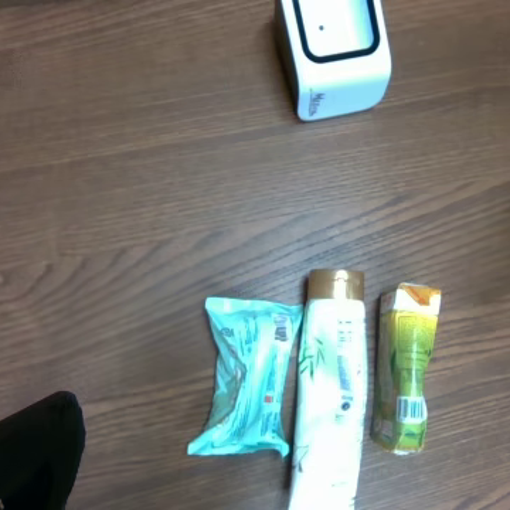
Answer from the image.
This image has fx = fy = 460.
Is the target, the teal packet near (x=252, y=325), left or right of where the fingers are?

left

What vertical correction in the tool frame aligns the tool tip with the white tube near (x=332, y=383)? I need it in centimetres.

down: 18 centimetres

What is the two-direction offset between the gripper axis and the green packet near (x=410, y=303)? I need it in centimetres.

right: 8 centimetres, down: 13 centimetres

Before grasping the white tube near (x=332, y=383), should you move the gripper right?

yep

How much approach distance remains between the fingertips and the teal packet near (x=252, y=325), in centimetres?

about 25 centimetres

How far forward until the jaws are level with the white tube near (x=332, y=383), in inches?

about 9 inches

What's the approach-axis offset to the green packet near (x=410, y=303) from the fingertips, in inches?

about 10 inches

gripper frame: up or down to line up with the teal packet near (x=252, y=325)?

down

